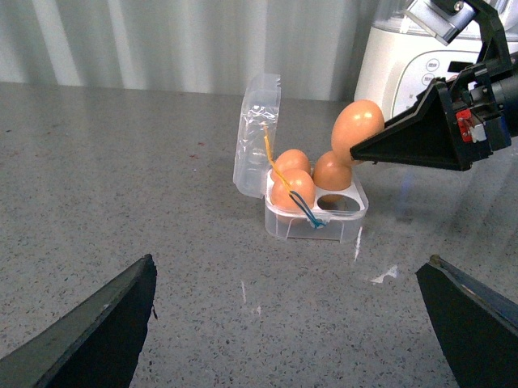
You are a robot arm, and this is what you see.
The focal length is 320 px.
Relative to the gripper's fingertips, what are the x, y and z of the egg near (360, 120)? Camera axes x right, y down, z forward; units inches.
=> (3.0, -3.4, 6.7)
